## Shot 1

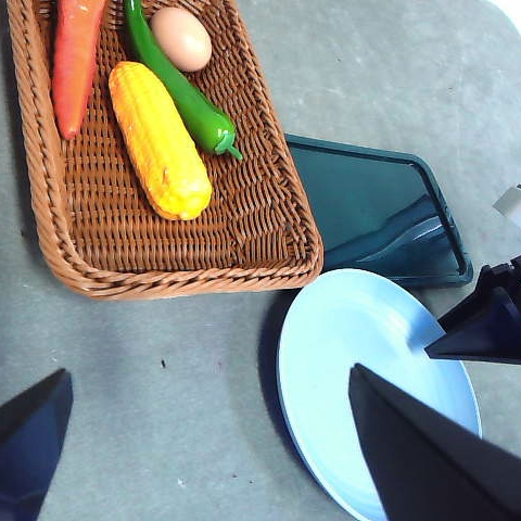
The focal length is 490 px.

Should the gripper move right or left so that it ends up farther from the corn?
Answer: right
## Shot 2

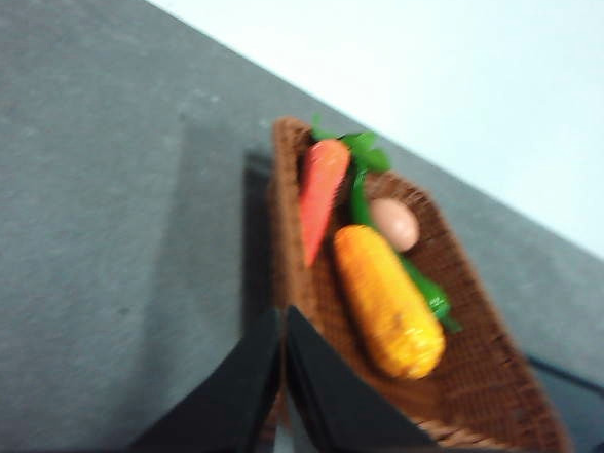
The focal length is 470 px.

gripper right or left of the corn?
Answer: left
